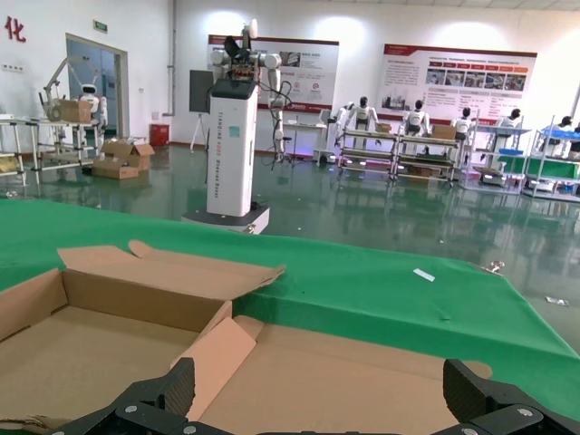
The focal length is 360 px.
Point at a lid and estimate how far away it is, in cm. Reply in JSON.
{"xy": [210, 278], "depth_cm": 57.3}
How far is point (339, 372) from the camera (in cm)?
39.8
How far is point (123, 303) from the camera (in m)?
0.47
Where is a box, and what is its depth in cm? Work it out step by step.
Pixel: (441, 131)
Edges: (433, 131), (455, 133)
Apparent size = √((455 - 433)² + (133 - 131)²) = 22 px
Real size ≈ 34.1 cm
Distance from the camera = focal length · real size / apparent size = 360 · 34.1 / 22 = 558.0 cm
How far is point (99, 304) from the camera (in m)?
0.48
